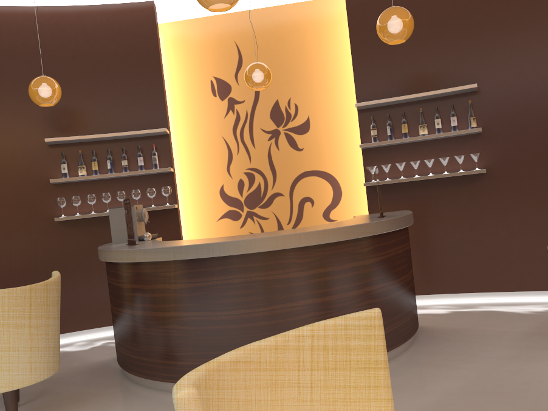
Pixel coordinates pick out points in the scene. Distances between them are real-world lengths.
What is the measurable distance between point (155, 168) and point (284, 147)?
172 centimetres

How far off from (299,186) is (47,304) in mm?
3979

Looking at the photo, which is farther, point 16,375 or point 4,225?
point 4,225

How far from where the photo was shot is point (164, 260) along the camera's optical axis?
152 inches

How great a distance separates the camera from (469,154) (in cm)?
576

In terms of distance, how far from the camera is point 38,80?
5.10 metres

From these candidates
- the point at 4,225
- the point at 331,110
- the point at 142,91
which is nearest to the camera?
the point at 4,225

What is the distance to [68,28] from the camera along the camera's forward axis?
615 centimetres

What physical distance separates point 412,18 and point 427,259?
2736 mm

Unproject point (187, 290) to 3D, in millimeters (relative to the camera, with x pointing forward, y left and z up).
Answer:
(3850, 621, -612)

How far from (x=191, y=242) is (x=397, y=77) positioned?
3252mm

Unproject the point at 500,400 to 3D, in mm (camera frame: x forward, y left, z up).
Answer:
(3236, -1362, -1169)

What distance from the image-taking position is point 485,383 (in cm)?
352

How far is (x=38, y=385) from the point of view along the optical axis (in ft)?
15.0

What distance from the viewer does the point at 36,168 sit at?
19.7 ft

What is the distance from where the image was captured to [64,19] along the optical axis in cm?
613

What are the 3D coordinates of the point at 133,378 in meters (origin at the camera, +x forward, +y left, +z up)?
(4.34, 1.13, -1.40)

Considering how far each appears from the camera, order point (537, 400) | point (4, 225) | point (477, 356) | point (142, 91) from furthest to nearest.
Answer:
point (142, 91), point (4, 225), point (477, 356), point (537, 400)

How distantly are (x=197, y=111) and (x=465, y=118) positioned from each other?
3321mm

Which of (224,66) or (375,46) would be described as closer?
(375,46)

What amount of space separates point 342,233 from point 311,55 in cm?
370

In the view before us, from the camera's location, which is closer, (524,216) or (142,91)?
(524,216)

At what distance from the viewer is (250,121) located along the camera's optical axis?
700cm
